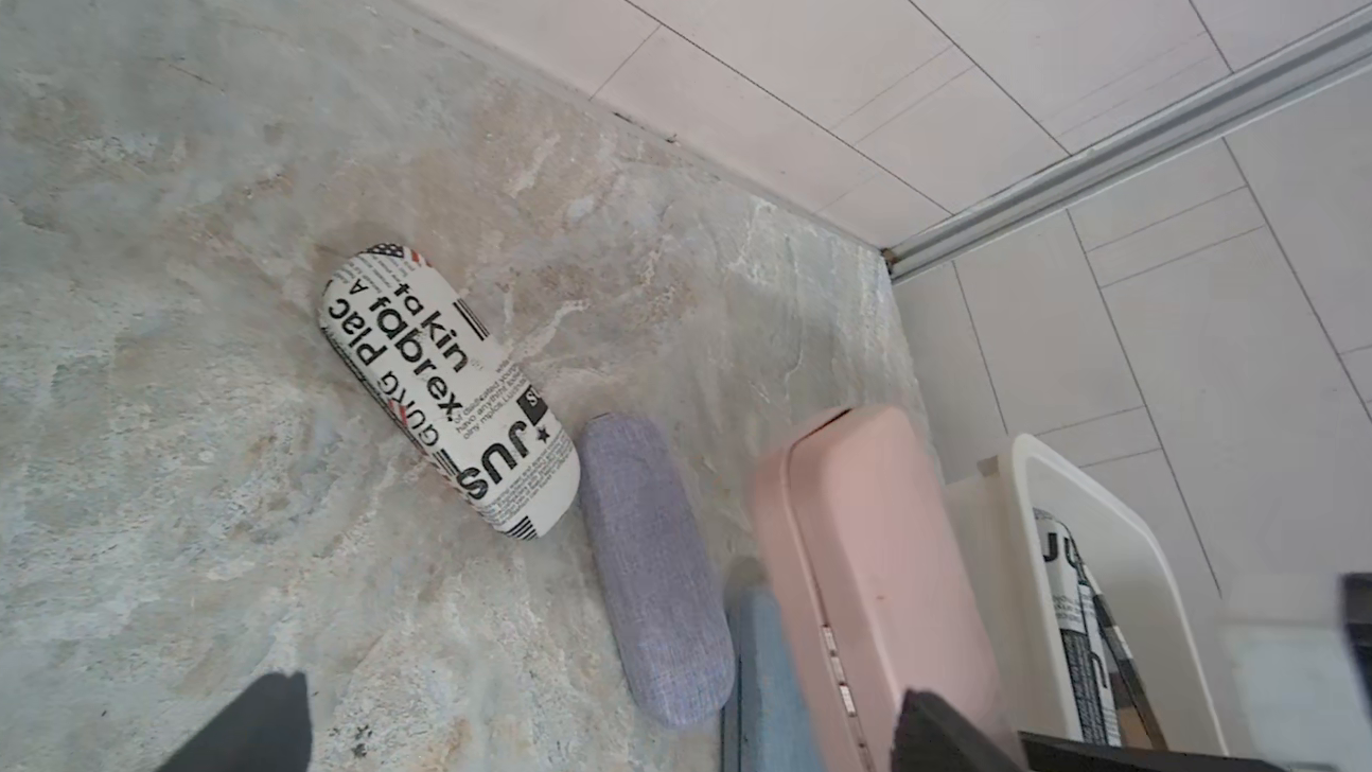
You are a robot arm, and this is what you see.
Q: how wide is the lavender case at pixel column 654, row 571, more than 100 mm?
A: no
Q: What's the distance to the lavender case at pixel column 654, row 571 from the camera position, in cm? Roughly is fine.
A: Roughly 38 cm.
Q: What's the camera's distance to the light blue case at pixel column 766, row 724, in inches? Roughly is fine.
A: That's 16 in.
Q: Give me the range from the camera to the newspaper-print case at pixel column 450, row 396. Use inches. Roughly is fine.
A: I'd say 13 in.
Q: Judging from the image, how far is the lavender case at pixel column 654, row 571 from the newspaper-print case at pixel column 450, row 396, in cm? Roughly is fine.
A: Somewhere around 14 cm.
